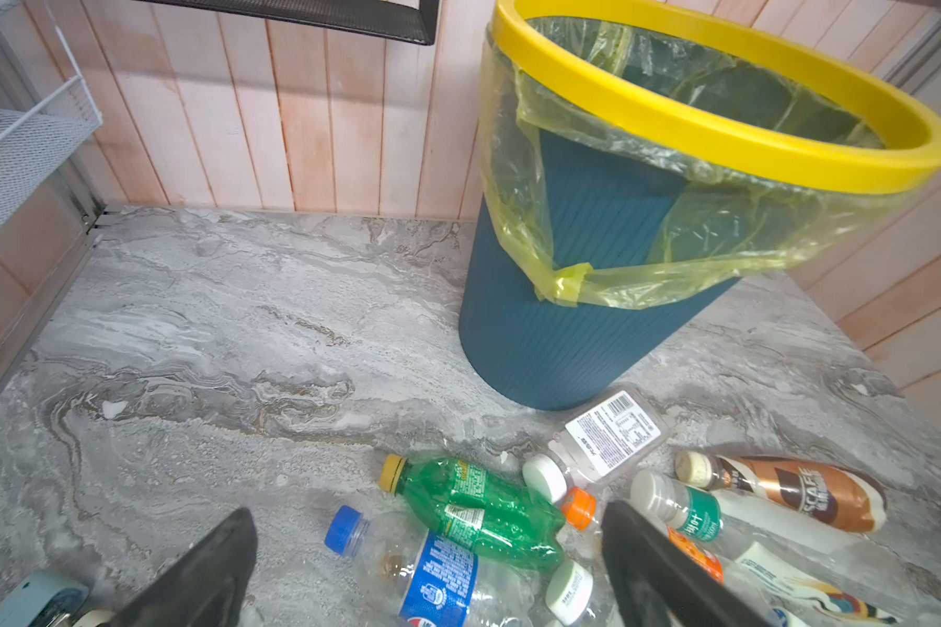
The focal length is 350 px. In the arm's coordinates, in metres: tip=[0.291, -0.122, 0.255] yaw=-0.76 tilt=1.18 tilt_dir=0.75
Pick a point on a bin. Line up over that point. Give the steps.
Bin: at (688, 151)
Spot straight below the gripper: (385, 607)
Error right in the picture ≈ 0.113 m
Error up in the picture ≈ 0.132 m
Picture right, in the arm's axes = (cos(yaw), sin(yaw)) = (cos(-0.76), sin(-0.76)) = (0.725, -0.689)
Picture up, in the arm's axes = (-sin(yaw), cos(yaw)) = (0.689, 0.725)
Move = error right × picture right + error up × picture up = 0.113 × (0.725, -0.689) + 0.132 × (0.689, 0.725) = (0.173, 0.018) m
New position = tip + move = (0.291, -0.122) + (0.173, 0.018) = (0.464, -0.104) m
Distance to move = √(0.173² + 0.018²) = 0.174 m
Lined up before moving (within 0.02 m)? 0.174 ≥ 0.02, so no
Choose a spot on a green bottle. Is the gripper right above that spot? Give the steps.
Green bottle: at (496, 517)
Spot straight below the gripper: (385, 607)
Error right in the picture ≈ 0.085 m
Error up in the picture ≈ 0.052 m
Picture right, in the arm's axes = (cos(yaw), sin(yaw)) = (cos(-0.76), sin(-0.76)) = (0.725, -0.689)
Picture up, in the arm's axes = (-sin(yaw), cos(yaw)) = (0.689, 0.725)
Move = error right × picture right + error up × picture up = 0.085 × (0.725, -0.689) + 0.052 × (0.689, 0.725) = (0.097, -0.021) m
New position = tip + move = (0.291, -0.122) + (0.097, -0.021) = (0.388, -0.143) m
Distance to move = √(0.097² + (-0.021)²) = 0.099 m
Lined up (within 0.02 m)? 0.099 ≥ 0.02, so no
